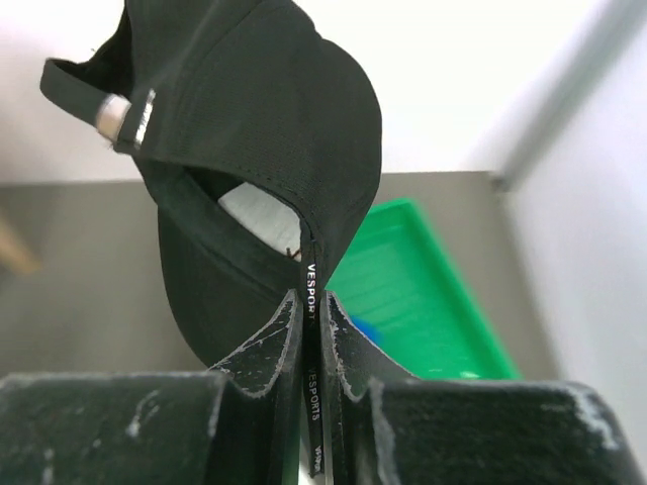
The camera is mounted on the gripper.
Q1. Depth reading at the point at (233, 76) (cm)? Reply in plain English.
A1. Somewhere near 13.2 centimetres.

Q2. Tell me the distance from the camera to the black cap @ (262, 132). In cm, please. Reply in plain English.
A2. It's about 12.9 centimetres away.

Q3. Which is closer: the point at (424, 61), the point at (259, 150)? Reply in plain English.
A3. Going with the point at (259, 150).

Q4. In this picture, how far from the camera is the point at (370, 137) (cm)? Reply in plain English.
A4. Around 16.6 centimetres.

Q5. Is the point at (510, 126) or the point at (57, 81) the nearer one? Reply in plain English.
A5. The point at (57, 81), I think.

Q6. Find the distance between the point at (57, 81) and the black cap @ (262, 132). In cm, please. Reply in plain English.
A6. 11.6 centimetres

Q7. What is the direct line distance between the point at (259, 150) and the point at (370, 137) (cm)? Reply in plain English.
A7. Around 5.8 centimetres, point to point.

